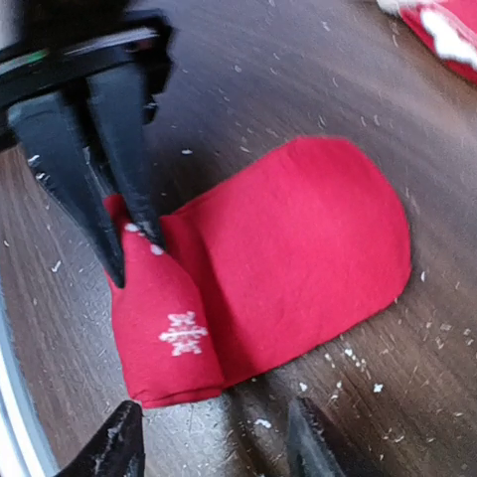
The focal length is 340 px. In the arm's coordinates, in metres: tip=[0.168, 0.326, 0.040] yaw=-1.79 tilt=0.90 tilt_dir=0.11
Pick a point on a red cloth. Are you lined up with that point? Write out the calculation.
Red cloth: pixel (286, 255)
Going straight down, the gripper lands at: (250, 407)
Error right in the image: about 0.021 m
Error up in the image: about 0.058 m
Image right, in the arm's axes = (cos(yaw), sin(yaw)) = (cos(-1.79), sin(-1.79)) = (-0.217, -0.976)
Image up, in the arm's axes = (-sin(yaw), cos(yaw)) = (0.976, -0.217)
Move = error right * image right + error up * image up = 0.021 * (-0.217, -0.976) + 0.058 * (0.976, -0.217) = (0.052, -0.033) m
Target = tip + move = (0.168, 0.326) + (0.052, -0.033) = (0.220, 0.293) m
Length of the move = sqrt(0.052^2 + (-0.033)^2) = 0.062 m
Lined up (within 0.02 m)? 0.062 >= 0.02, so no
